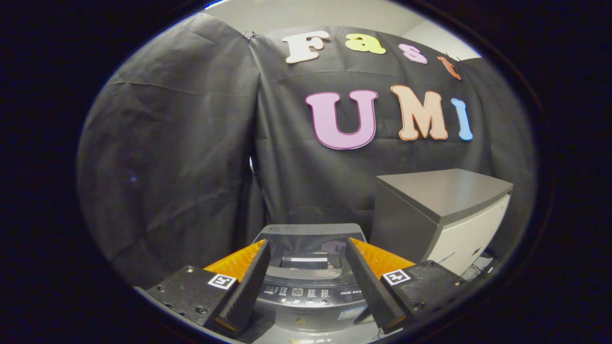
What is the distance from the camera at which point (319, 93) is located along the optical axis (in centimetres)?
58.2

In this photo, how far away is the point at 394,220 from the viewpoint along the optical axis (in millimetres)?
303

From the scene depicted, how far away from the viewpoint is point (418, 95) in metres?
0.496

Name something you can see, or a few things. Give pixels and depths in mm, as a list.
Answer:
- small grey top-loading washing machine [311, 287]: 277 mm

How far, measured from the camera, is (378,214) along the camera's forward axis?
418 mm

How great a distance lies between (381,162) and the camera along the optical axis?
63.0 centimetres

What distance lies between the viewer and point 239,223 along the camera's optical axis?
0.514 metres

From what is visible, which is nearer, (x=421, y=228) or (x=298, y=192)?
(x=421, y=228)

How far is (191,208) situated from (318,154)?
53.5cm

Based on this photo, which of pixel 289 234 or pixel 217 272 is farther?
pixel 289 234

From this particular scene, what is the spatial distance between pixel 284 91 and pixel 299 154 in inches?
13.67

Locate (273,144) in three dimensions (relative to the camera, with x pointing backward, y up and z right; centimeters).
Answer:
(-65.2, 16.9, -16.1)

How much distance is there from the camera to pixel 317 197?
719mm

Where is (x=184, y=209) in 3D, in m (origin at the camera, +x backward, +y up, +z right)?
(-0.298, -0.093, -0.322)

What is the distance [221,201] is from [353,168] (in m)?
0.537

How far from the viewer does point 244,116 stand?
1.740 ft

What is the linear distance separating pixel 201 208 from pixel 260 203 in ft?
1.099

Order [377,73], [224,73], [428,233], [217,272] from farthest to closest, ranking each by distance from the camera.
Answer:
[377,73] > [224,73] > [428,233] > [217,272]
